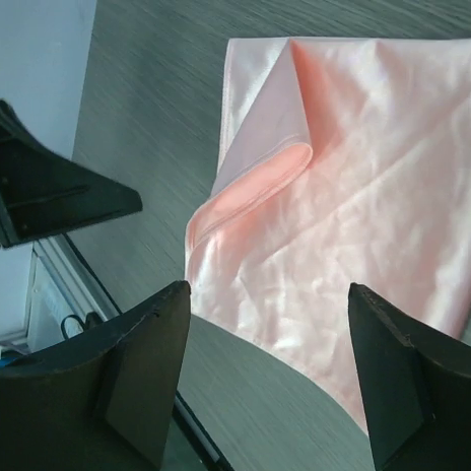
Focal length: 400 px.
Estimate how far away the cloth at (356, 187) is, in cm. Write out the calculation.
Actual size ≈ 24.9 cm
Edges: (313, 380), (390, 40)
Size in the image = √((390 - 313)² + (380 - 40)²) = 349 px
Distance = focal length · actual size / size in the image = 400 · 24.9 / 349 = 28.5 cm
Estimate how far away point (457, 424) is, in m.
0.06
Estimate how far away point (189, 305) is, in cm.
14.7
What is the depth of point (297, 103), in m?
0.29
